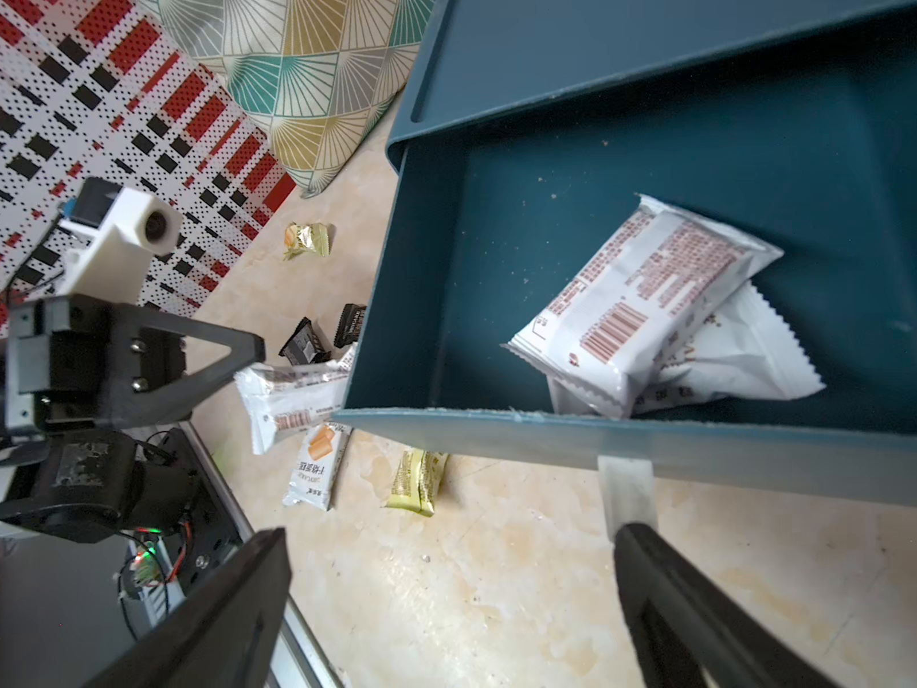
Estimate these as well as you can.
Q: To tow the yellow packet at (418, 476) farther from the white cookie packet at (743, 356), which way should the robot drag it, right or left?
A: Left.
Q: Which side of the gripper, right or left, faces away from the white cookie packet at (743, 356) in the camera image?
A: Left.
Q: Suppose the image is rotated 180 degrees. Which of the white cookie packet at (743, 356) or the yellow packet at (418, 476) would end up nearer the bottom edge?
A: The white cookie packet.
